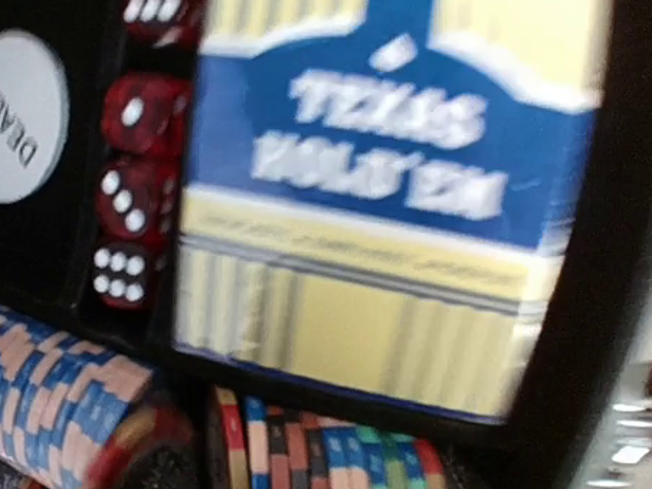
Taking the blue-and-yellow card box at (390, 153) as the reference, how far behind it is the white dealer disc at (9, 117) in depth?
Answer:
3.6 cm
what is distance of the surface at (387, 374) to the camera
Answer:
8.1 cm
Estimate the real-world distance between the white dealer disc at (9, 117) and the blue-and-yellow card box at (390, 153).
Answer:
10.4 cm
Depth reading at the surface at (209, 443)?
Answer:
9.0 cm
